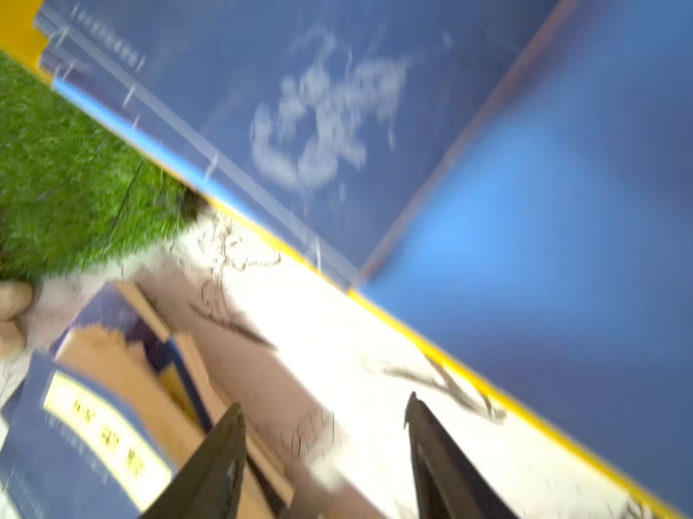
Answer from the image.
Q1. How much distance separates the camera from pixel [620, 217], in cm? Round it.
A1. 11 centimeters.

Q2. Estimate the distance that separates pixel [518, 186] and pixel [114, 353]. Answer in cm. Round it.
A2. 24 centimeters.

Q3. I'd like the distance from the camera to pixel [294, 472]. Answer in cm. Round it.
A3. 23 centimeters.

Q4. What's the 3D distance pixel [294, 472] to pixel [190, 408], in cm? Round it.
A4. 10 centimeters.

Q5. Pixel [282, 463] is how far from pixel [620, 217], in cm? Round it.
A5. 25 centimeters.

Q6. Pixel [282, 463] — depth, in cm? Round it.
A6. 23 centimeters.

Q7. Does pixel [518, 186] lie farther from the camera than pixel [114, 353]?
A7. No.

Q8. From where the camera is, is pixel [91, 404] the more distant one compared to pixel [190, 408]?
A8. No.

